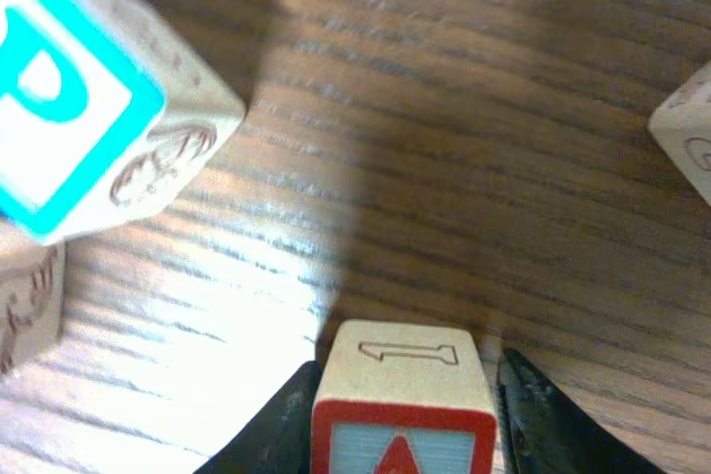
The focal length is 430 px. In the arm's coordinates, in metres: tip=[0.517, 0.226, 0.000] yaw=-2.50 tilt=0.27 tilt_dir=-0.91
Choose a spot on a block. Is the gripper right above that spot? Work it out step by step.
Block: at (404, 416)
Spot straight below the gripper: (397, 391)
Gap right in the image: about 0.002 m
Gap up in the image: about 0.009 m (measured parallel to the ground, though from here the point appears below the landing spot)
Image right, in the arm's axes = (cos(yaw), sin(yaw)) = (cos(-2.50), sin(-2.50)) = (-0.801, -0.598)
Image up, in the arm's axes = (-sin(yaw), cos(yaw)) = (0.598, -0.801)
Move = gap right * image right + gap up * image up = 0.002 * (-0.801, -0.598) + 0.009 * (0.598, -0.801) = (0.004, -0.008) m
Goal = tip + move = (0.517, 0.226) + (0.004, -0.008) = (0.521, 0.218) m
Length of the move = sqrt(0.004^2 + (-0.008)^2) = 0.009 m
Lined up (within 0.02 m)? 0.009 < 0.02, so yes
